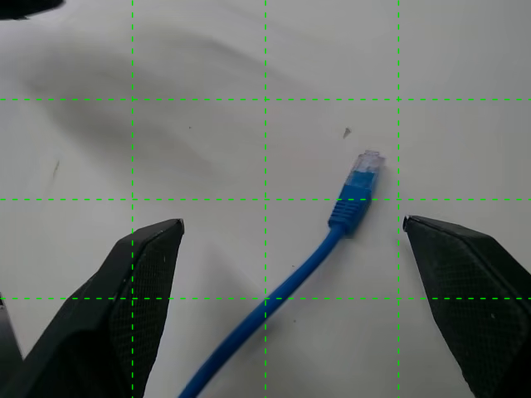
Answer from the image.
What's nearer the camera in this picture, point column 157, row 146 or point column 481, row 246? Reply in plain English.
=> Point column 481, row 246 is closer to the camera.
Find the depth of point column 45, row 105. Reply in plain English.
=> I'd say 216 mm.
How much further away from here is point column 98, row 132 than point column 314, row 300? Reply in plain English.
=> That's about 81 mm.
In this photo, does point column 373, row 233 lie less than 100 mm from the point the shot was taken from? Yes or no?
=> no
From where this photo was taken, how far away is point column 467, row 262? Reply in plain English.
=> About 71 mm from the camera.
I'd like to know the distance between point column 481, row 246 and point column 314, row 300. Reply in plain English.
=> Roughly 54 mm.
